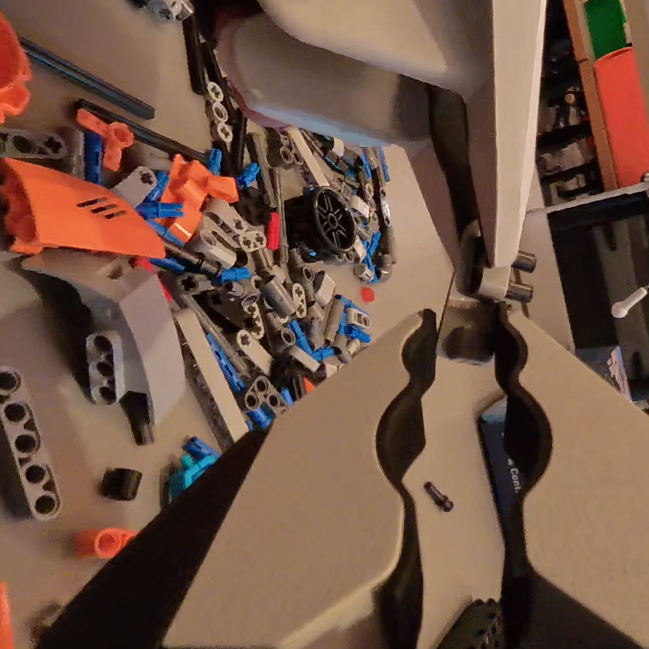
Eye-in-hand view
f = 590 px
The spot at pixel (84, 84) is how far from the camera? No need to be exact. 8 in.
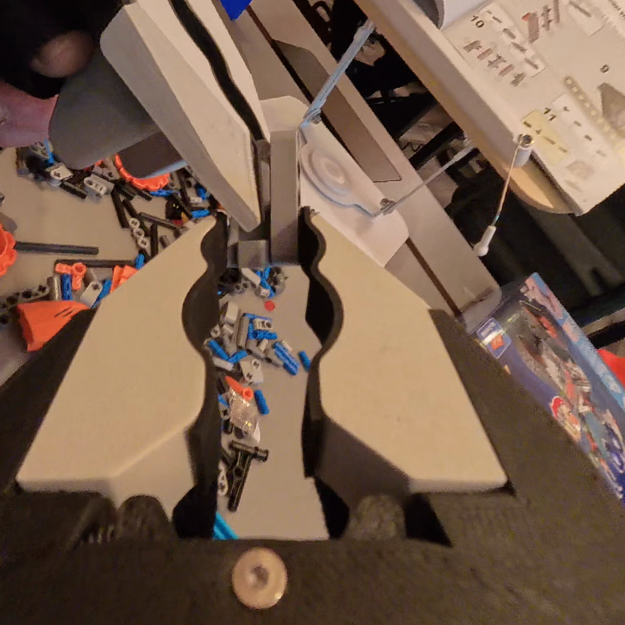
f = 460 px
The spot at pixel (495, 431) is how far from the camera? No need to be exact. 3 in.
